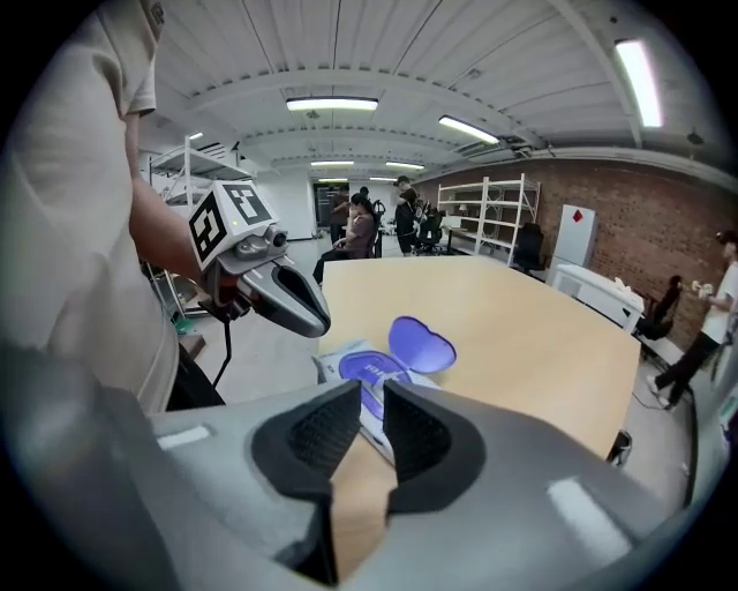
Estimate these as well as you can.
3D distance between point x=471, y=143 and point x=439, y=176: 6.7 ft
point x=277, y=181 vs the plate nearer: not in view
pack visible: yes
